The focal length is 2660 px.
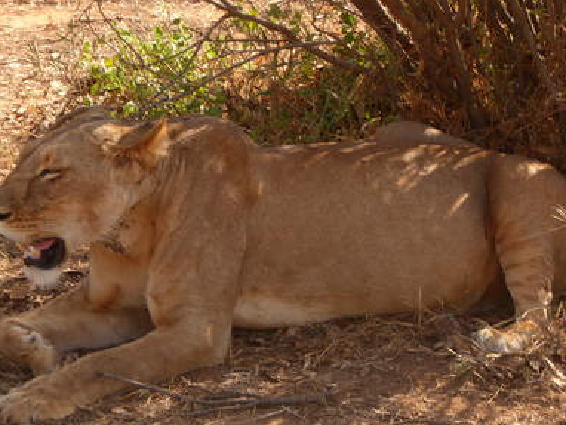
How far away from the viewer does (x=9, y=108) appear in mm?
14156

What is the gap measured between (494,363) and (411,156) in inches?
49.9

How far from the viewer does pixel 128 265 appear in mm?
9210

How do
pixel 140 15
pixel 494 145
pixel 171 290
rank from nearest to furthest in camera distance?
pixel 171 290
pixel 494 145
pixel 140 15

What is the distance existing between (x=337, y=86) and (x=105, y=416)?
13.4 ft

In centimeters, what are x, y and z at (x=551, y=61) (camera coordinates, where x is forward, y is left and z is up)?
(1031, -104, 59)

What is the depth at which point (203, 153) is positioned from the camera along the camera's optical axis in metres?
9.22

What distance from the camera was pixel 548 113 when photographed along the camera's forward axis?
1034 centimetres

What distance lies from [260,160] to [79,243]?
88 centimetres

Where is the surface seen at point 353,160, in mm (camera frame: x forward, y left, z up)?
(9641, -255, 188)

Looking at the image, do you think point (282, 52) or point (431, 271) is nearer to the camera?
point (431, 271)

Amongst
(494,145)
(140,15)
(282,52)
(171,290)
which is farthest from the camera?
(140,15)

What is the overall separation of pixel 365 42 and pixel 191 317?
11.5ft

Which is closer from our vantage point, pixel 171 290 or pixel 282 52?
pixel 171 290

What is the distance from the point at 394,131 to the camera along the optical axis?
1043 cm

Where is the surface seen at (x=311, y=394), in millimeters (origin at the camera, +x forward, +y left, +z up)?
(8422, -91, -577)

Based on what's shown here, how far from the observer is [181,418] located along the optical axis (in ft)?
26.9

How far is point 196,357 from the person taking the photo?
8692 mm

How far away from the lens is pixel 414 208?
9496 millimetres

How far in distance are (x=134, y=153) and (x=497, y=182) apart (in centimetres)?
150

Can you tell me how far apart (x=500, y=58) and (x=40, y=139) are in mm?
2664

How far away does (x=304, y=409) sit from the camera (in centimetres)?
826
